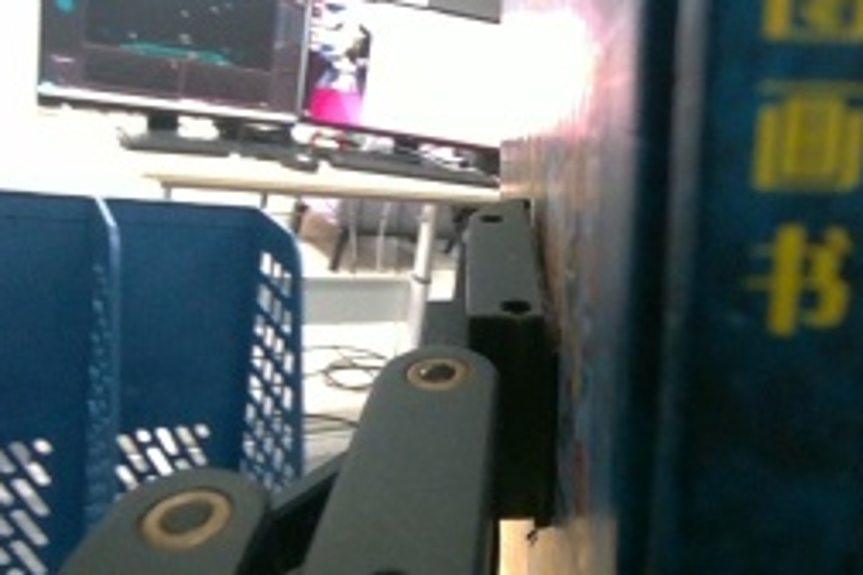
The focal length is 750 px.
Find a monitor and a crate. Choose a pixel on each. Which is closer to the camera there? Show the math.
Monitor: at (172, 35), depth ≈ 171.5 cm
Crate: at (46, 340), depth ≈ 38.2 cm
Compare the depths: 38.2 < 171.5
Closer to the camera: crate
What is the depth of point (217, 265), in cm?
42.2
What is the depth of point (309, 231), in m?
4.155
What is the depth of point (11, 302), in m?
0.369
